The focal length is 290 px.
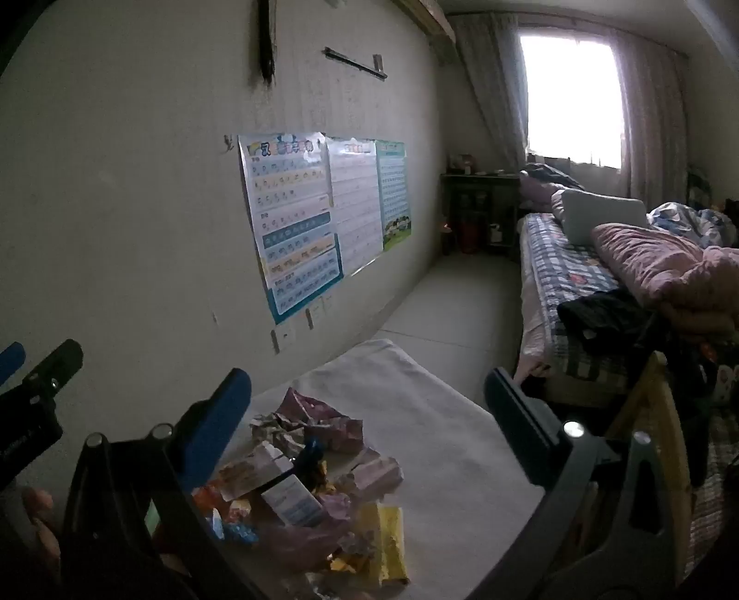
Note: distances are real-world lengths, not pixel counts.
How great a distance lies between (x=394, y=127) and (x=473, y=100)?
4.275 ft

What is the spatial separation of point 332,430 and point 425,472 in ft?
0.492

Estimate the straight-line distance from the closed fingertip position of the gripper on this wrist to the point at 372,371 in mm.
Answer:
447

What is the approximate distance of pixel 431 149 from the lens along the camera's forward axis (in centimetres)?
194.2

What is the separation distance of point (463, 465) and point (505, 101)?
267.7 centimetres

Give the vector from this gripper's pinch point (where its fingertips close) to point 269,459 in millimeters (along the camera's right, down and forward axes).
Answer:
(-128, 180, 174)

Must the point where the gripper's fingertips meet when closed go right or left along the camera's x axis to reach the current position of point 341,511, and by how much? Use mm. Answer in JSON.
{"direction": "left", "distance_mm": 28}

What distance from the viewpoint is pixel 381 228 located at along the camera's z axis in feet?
4.611

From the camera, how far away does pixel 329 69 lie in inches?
33.69

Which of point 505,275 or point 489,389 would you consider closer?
point 489,389

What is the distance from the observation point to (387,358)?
590mm

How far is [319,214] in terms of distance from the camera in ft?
3.213

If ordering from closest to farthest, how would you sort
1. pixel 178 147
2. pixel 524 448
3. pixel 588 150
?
pixel 524 448, pixel 178 147, pixel 588 150

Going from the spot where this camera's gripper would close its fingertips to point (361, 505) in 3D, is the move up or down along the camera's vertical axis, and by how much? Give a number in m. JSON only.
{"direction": "down", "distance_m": 0.223}

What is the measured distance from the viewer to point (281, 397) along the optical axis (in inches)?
20.00

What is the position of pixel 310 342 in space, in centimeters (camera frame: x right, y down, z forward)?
(-21.2, 19.1, 102.7)

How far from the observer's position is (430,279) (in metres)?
2.016

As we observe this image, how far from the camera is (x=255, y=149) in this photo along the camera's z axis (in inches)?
26.91

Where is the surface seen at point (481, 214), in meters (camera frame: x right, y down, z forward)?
(1.008, -0.671, 2.318)

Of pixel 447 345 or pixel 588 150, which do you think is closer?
pixel 447 345

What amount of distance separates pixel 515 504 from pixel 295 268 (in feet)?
2.829

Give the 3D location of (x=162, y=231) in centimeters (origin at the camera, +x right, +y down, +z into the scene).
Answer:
(-45.6, -13.0, 50.2)

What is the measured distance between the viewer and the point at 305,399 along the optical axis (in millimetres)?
443

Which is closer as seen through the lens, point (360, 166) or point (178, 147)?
point (178, 147)

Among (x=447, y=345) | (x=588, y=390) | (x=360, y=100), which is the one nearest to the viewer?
(x=588, y=390)

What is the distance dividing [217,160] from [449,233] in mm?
2065

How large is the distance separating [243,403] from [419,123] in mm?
2015
